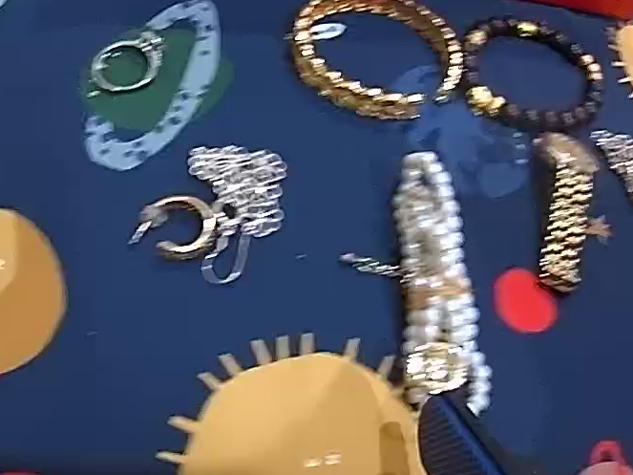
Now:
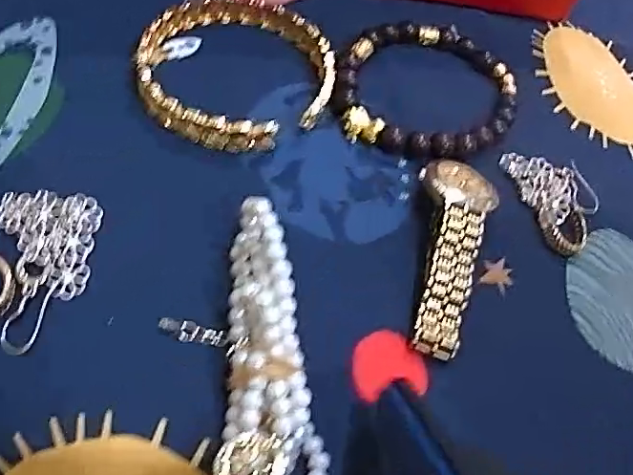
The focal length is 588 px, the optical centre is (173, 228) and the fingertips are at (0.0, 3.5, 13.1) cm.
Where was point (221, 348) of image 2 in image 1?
[394, 278]
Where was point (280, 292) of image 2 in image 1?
[449, 226]
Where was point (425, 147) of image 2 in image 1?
[535, 121]
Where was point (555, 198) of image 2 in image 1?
out of view
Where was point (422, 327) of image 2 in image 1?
[547, 265]
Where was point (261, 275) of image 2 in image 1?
[431, 213]
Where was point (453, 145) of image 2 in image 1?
[557, 121]
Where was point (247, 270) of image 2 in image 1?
[417, 211]
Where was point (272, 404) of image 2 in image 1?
[447, 319]
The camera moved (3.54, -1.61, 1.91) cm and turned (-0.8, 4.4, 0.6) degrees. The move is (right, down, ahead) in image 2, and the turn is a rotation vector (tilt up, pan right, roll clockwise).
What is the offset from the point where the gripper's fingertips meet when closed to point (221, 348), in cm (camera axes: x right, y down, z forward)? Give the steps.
In image 1: (394, 278)
Lens distortion: too large to triangulate
Estimated depth: about 12.9 cm
Right of the camera = (x - centre x) * depth / focal length = (221 - 173) * 12.9 / 588 = 1.1 cm
Down from the camera = (y - centre y) * depth / focal length = (348 - 228) * 12.9 / 588 = 2.6 cm
Offset = (right, down, depth) - fingertips = (1.1, 2.6, 12.9) - (0.0, 3.5, 13.1) = (1.1, -0.9, -0.2) cm
Between the fingers? yes
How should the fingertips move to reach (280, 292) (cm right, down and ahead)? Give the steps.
In image 1: (449, 226)
Lens distortion: too large to triangulate
Estimated depth: about 11.9 cm
Right of the camera = (x - centre x) * depth / focal length = (280 - 173) * 11.9 / 588 = 2.2 cm
Down from the camera = (y - centre y) * depth / focal length = (292 - 228) * 11.9 / 588 = 1.3 cm
Offset = (right, down, depth) - fingertips = (2.2, 1.3, 11.9) - (0.0, 3.5, 13.1) = (2.2, -2.2, -1.2) cm
Between the fingers? no
